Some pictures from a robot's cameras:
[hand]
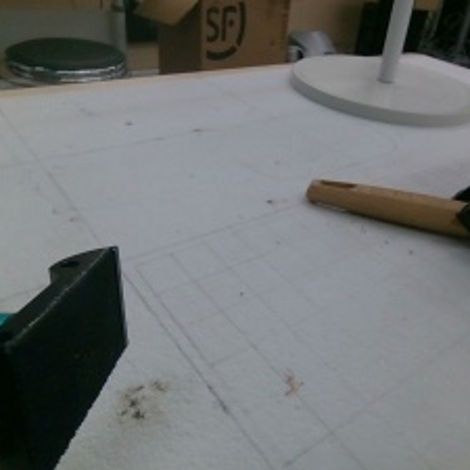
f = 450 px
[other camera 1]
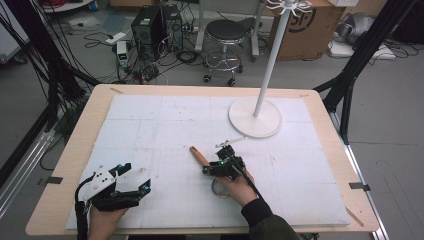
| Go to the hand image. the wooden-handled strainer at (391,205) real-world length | 10cm |
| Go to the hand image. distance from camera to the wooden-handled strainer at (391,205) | 28cm |
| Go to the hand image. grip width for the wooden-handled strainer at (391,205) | 2cm |
